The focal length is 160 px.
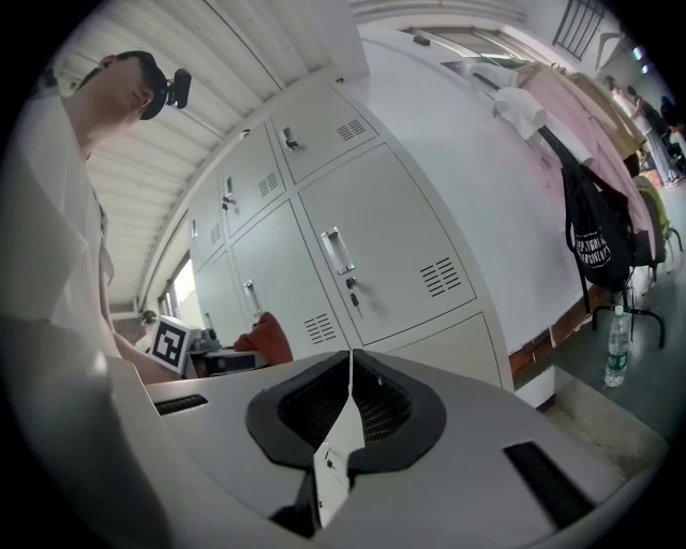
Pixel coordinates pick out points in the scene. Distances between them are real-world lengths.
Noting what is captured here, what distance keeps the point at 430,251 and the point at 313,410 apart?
31.4 centimetres

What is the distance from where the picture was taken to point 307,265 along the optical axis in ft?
1.236

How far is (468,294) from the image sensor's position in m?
0.271

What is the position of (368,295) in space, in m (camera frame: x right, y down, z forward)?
(0.045, 0.046, 0.331)

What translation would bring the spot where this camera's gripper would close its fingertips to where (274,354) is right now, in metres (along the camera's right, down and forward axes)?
(-0.090, 0.057, 0.089)

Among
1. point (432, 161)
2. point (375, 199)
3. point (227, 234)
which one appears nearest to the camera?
point (375, 199)

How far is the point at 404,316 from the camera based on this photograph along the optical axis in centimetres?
30.7

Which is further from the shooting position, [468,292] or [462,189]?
[462,189]

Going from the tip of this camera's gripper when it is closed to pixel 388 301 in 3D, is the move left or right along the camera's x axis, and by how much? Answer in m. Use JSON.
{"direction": "right", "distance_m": 0.092}

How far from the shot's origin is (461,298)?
27.5cm

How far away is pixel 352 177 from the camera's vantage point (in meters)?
0.353

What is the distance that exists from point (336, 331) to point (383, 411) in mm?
290

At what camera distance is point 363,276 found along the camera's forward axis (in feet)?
1.100

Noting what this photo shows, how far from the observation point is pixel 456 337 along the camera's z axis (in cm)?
27.4

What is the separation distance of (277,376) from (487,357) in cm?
39.1

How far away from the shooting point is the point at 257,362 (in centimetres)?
19.2

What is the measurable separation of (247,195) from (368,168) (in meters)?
0.399

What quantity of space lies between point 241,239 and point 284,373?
0.506 metres

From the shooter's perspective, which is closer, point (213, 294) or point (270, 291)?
point (270, 291)

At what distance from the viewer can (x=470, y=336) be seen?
0.265 metres

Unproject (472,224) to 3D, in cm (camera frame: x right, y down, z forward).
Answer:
(52.3, -20.3, 56.2)

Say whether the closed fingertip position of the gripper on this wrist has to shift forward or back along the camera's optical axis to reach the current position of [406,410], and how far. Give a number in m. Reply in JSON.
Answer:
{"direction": "back", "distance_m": 0.055}

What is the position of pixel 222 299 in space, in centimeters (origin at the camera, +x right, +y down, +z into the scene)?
(-42.6, 9.1, 47.2)

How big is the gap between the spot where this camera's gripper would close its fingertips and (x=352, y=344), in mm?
253

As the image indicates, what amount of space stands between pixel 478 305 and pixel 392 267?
19.0 centimetres

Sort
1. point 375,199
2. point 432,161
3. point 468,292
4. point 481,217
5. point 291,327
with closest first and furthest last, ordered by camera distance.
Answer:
point 468,292 < point 375,199 < point 291,327 < point 481,217 < point 432,161

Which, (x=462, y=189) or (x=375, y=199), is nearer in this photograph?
(x=375, y=199)
